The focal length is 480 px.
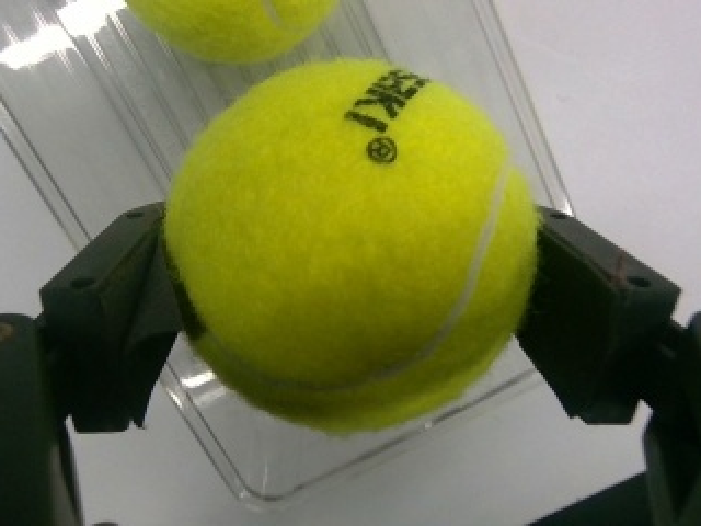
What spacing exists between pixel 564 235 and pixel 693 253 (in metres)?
0.15

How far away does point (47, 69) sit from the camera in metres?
0.15

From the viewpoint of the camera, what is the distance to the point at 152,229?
0.300 ft

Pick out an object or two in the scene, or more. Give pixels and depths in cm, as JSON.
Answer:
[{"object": "ball", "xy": [233, 25], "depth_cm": 11.1}]

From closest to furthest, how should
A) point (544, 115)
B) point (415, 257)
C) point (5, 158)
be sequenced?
point (415, 257) < point (5, 158) < point (544, 115)

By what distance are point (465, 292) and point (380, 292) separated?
1.4 centimetres

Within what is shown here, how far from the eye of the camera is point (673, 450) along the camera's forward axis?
0.231 feet

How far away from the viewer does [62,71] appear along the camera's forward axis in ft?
0.50

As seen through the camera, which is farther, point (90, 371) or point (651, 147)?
point (651, 147)

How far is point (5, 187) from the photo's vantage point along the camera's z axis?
0.516ft

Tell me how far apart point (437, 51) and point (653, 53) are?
0.08 metres

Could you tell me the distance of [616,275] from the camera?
0.263 ft

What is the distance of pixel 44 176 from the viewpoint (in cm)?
15.9

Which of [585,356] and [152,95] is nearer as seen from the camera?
[585,356]

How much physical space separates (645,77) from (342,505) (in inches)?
8.18

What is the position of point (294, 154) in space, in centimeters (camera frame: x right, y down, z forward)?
(-0.9, -1.7, 7.5)

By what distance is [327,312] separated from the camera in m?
0.07

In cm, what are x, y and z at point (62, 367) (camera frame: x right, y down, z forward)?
(-4.5, 1.6, 7.1)
